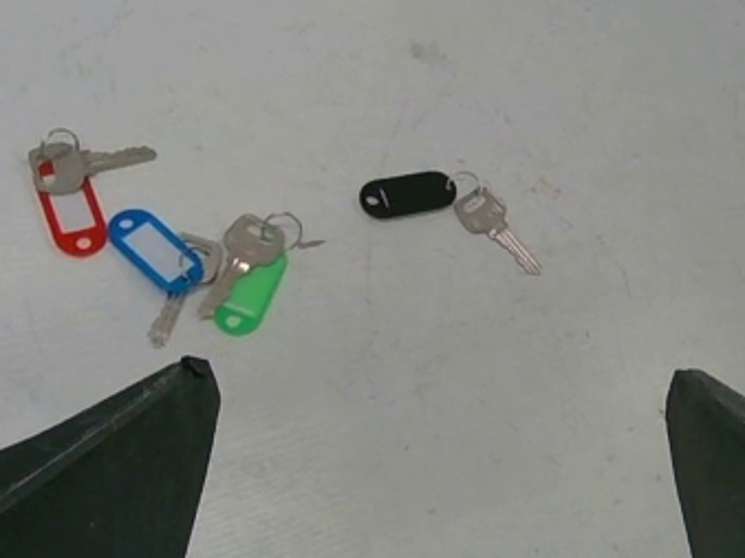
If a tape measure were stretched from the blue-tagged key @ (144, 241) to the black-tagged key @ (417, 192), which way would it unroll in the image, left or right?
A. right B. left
A
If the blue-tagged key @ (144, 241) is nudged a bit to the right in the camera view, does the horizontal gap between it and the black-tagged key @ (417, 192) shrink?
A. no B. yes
B
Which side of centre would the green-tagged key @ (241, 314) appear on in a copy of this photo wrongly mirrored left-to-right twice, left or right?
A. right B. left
B
